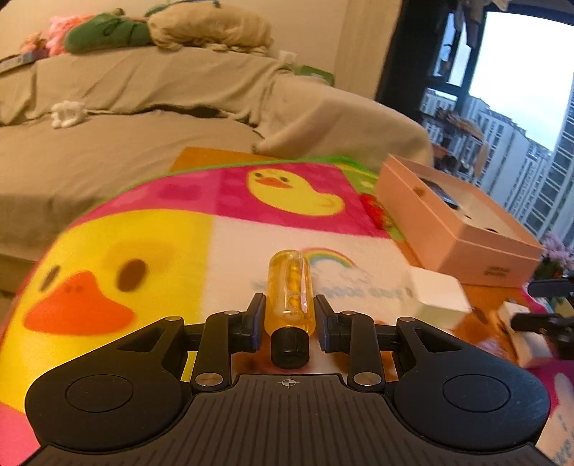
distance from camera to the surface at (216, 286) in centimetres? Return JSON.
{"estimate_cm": 17}
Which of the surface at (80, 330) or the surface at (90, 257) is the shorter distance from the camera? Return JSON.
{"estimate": "surface at (80, 330)"}
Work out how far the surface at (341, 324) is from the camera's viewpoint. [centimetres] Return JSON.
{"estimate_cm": 10}
